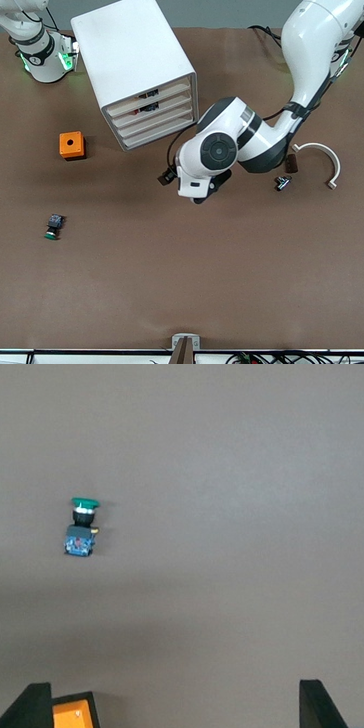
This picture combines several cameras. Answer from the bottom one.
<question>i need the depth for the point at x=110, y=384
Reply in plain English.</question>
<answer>The estimated depth of the point at x=110, y=384 from the camera is 0.593 meters.</answer>
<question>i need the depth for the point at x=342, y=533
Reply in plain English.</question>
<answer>The estimated depth of the point at x=342, y=533 from the camera is 0.597 meters.</answer>
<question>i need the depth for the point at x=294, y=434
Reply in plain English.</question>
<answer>The estimated depth of the point at x=294, y=434 from the camera is 0.589 meters.</answer>
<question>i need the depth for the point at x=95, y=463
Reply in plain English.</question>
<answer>The estimated depth of the point at x=95, y=463 from the camera is 0.601 meters.</answer>
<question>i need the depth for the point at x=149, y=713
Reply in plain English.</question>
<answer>The estimated depth of the point at x=149, y=713 from the camera is 0.623 meters.</answer>
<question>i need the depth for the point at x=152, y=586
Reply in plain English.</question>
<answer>The estimated depth of the point at x=152, y=586 from the camera is 0.611 meters.</answer>
